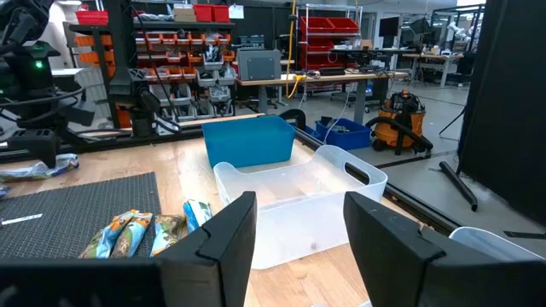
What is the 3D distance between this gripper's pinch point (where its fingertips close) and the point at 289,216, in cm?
17.6

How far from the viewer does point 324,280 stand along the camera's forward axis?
0.29 m

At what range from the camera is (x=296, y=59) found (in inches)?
135.11

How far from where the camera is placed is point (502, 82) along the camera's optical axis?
188.7 centimetres

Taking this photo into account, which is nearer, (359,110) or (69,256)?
(69,256)

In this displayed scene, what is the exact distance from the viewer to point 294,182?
486 mm

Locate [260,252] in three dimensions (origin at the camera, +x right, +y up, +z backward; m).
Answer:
(-0.015, -0.103, -0.289)

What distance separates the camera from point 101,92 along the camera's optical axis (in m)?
2.51

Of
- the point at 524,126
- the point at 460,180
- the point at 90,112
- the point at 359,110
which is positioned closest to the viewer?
the point at 90,112

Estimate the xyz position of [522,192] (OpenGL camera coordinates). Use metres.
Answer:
(1.616, -0.245, -1.787)

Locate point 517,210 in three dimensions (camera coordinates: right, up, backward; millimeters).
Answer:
(1626, -372, -1836)

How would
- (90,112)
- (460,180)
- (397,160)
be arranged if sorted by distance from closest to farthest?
(90,112) < (460,180) < (397,160)

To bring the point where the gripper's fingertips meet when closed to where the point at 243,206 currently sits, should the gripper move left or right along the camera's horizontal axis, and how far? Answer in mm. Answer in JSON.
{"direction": "left", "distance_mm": 21}

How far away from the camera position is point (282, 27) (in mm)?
3518

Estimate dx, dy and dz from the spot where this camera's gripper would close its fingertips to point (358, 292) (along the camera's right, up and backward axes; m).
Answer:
(0.073, -0.118, -0.163)

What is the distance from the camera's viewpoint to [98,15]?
2.14 meters

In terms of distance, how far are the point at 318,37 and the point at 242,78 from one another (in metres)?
1.68

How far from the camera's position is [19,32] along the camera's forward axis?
1.372ft

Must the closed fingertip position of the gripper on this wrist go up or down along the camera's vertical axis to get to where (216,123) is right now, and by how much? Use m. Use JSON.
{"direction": "up", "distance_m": 0.090}

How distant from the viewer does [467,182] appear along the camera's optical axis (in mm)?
2228

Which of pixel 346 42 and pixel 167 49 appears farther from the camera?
pixel 346 42

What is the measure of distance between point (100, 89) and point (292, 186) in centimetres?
267.1

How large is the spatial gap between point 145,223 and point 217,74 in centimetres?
212.6

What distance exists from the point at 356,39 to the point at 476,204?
8.214ft

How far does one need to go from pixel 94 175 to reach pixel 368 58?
3375 millimetres

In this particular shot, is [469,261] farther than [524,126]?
No

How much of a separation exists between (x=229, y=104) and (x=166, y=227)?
7.279 ft
